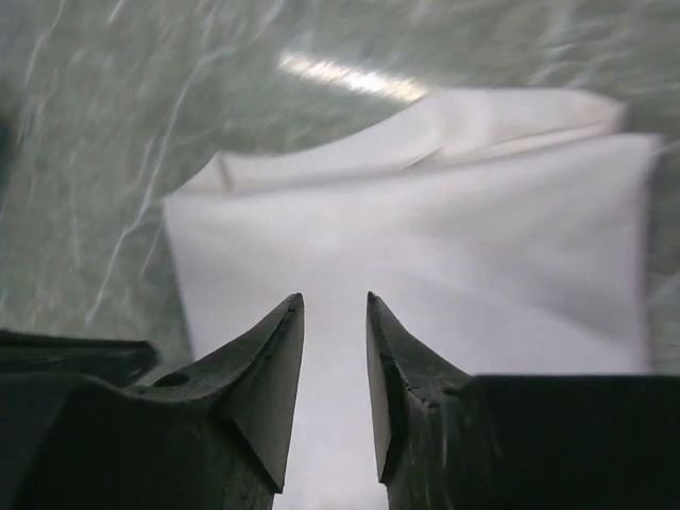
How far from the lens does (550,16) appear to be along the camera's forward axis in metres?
0.196

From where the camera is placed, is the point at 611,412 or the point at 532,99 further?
the point at 532,99

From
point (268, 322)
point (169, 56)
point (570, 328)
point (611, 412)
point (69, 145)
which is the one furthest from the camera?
point (69, 145)

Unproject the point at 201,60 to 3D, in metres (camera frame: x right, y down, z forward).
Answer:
(-0.095, -0.125, 0.269)

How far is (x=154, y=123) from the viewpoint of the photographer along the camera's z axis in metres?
0.294

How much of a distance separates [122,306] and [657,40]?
0.391 m

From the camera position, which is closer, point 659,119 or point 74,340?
point 659,119

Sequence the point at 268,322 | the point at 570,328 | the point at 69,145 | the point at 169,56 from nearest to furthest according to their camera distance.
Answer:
the point at 268,322 → the point at 570,328 → the point at 169,56 → the point at 69,145

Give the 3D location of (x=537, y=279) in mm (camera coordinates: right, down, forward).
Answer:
(102, 15, 224)

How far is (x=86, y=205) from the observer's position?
1.106 feet

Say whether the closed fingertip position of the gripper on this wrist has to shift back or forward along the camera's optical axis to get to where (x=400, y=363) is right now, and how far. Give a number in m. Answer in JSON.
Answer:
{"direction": "back", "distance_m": 0.065}

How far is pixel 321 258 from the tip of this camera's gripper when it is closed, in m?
0.121

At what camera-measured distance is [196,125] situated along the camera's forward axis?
0.924ft

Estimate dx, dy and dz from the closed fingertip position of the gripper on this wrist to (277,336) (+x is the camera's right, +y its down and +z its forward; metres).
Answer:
(-0.012, 0.002, -0.046)

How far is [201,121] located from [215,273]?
10.6 cm

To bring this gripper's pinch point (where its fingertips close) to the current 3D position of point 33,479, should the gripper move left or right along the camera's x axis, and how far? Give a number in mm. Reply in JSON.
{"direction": "left", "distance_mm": 17}

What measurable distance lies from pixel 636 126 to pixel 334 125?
15.4 cm

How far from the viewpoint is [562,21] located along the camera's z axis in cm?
19.5

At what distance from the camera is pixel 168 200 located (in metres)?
0.305

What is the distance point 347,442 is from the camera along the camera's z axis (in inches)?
11.57

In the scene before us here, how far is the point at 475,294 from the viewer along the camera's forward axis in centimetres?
23.8

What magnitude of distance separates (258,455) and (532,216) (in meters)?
0.190

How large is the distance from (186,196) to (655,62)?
281 mm

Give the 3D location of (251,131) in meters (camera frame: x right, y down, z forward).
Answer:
(-0.062, -0.078, 0.267)

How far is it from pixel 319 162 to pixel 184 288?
14.9cm

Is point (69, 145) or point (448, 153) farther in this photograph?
point (69, 145)

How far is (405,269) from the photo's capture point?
250 millimetres
